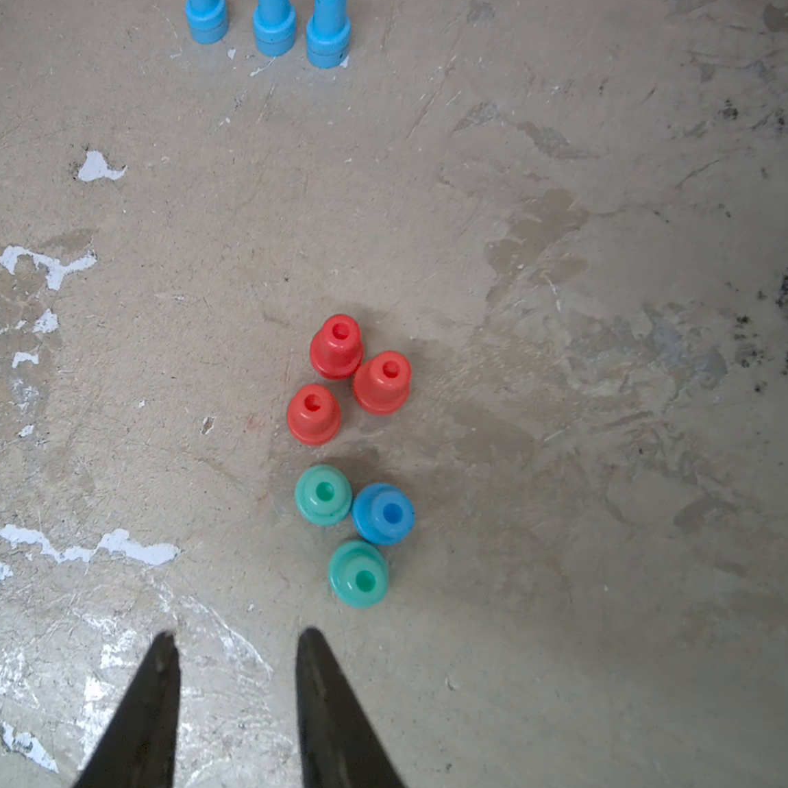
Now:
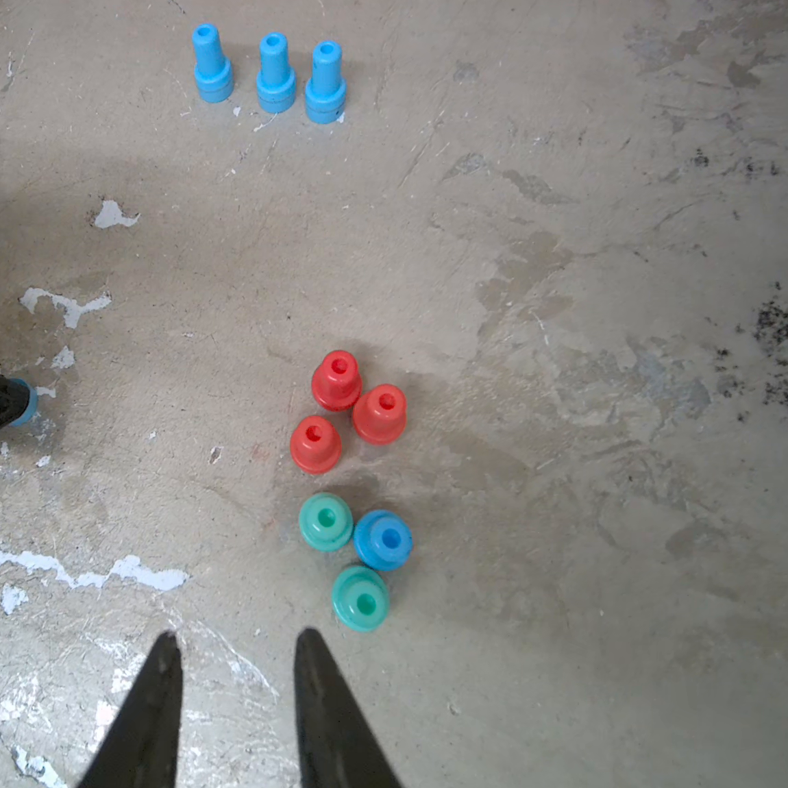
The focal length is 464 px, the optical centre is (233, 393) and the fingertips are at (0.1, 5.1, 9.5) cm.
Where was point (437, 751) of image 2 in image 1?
[434, 726]
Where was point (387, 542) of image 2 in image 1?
[388, 517]
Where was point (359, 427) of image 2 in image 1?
[360, 396]
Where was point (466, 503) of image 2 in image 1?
[470, 476]
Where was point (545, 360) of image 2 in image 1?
[556, 327]
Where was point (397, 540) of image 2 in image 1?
[398, 515]
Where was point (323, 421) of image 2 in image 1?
[322, 390]
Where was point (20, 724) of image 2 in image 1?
[7, 700]
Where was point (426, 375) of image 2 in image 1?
[431, 342]
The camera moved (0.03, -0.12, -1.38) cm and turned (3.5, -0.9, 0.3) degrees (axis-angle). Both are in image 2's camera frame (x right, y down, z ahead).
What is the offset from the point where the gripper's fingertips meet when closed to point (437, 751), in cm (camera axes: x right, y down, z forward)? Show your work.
In image 1: (434, 726)
Lens distortion: small, but non-square pixels can throw off triangulation
Depth by eye ≈ 20.2 cm
Right of the camera ≈ 8.9 cm
Down from the camera ≈ 14.6 cm
From the fingertips = (right, down, depth) - fingertips = (8.9, 14.6, 20.2) - (0.1, 5.1, 9.5) = (8.8, 9.5, 10.7) cm
Between the fingers? no
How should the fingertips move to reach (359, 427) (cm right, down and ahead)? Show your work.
In image 1: (360, 396)
Lens distortion: small
Without the rotation = (360, 396) rotated by (-3.5, 0.9, -0.3) degrees = (368, 424)
Disparity in x = 368 - 359 = 9 px, too small to triangulate
Depth by eye ≈ 22.8 cm
Right of the camera ≈ 6.2 cm
Down from the camera ≈ 1.5 cm
From the fingertips = (right, down, depth) - fingertips = (6.2, 1.5, 22.8) - (0.1, 5.1, 9.5) = (6.1, -3.6, 13.3) cm
Between the fingers? no
